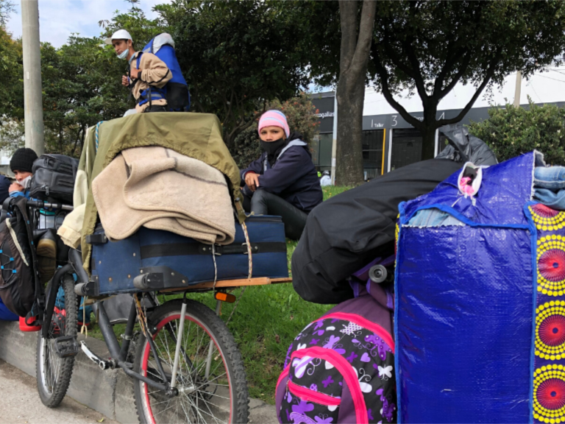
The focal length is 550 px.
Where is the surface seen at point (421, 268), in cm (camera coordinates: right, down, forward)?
(39, 16, 152)

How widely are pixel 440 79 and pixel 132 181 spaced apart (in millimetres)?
14048

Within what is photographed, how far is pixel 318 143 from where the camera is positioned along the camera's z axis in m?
32.1

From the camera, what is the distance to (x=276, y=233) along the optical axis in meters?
2.77

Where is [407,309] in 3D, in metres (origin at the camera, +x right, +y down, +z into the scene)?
(0.36, 0.28, 1.57)

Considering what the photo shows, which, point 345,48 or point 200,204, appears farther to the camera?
point 345,48

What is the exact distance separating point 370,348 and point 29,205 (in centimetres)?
281

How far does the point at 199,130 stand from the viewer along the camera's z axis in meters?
2.66

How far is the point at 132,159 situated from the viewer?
2.46m

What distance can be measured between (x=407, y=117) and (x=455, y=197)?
15.1 meters

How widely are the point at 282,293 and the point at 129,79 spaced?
2271mm

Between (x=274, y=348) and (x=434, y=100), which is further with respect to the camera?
(x=434, y=100)

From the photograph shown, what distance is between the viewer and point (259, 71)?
15194 millimetres

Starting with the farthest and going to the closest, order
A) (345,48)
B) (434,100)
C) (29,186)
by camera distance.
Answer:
(434,100), (345,48), (29,186)

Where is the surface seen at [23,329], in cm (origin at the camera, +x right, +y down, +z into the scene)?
(-205, 93, 433)

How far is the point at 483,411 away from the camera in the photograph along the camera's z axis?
1.45 m

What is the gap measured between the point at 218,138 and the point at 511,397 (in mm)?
1777

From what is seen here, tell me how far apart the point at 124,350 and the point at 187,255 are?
0.87 m

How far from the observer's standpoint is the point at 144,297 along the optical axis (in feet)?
9.55

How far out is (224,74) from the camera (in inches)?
615

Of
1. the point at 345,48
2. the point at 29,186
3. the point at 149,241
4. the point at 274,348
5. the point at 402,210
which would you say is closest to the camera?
the point at 402,210

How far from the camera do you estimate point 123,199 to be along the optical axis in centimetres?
240

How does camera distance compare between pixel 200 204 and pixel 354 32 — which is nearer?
pixel 200 204
